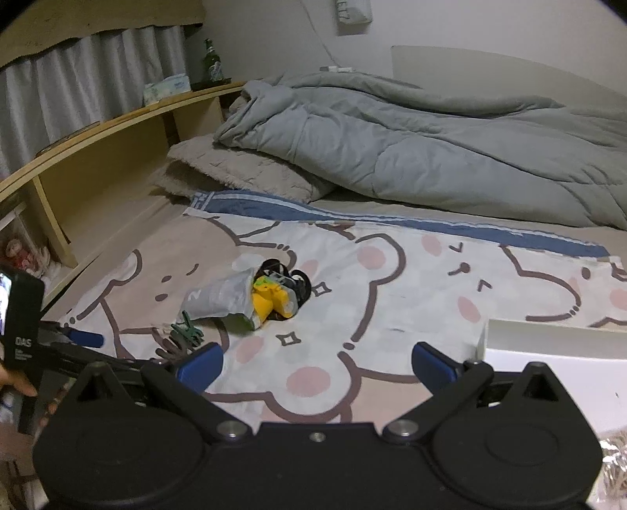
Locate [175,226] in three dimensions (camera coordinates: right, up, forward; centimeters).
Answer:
(-32.5, 10.4, 59.8)

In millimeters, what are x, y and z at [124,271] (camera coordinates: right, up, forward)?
(-380, 3, 477)

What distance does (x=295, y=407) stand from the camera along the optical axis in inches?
11.22

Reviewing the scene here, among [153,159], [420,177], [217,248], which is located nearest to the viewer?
[217,248]

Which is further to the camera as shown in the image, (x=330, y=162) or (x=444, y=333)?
(x=330, y=162)

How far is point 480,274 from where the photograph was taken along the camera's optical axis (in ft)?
1.30

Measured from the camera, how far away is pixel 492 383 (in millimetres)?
74

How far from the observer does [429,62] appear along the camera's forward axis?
2.722 feet

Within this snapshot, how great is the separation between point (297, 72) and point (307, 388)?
0.97 m

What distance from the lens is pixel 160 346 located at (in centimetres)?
36.4

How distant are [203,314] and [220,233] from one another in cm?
24.2

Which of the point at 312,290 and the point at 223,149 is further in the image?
the point at 223,149

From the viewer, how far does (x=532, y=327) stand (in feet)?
0.87

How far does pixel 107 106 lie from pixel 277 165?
75.3 centimetres

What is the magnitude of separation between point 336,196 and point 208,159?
1.125 feet

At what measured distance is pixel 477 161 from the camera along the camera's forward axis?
0.56 meters

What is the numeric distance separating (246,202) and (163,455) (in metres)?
0.64

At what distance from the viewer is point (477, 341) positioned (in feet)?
1.05

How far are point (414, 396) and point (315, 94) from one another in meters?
0.81

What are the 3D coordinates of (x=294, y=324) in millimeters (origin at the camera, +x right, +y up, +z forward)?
(-35, -71, 395)

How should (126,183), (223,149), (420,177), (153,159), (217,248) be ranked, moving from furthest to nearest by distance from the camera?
(153,159)
(126,183)
(223,149)
(420,177)
(217,248)

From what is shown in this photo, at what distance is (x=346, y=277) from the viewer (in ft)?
1.46

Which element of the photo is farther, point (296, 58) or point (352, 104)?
point (296, 58)
